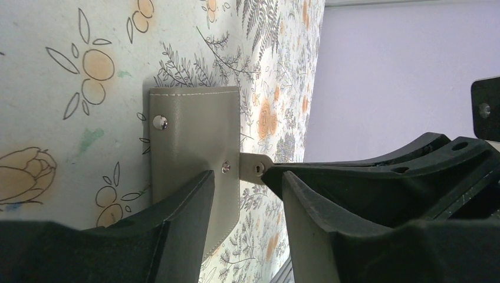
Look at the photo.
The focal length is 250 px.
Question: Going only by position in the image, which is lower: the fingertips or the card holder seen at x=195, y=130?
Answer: The fingertips.

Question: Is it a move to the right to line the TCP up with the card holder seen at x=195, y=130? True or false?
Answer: False.

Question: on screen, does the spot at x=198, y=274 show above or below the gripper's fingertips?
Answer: Below.

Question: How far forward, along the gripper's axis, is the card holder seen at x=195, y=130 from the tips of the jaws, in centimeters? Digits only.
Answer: 0.8

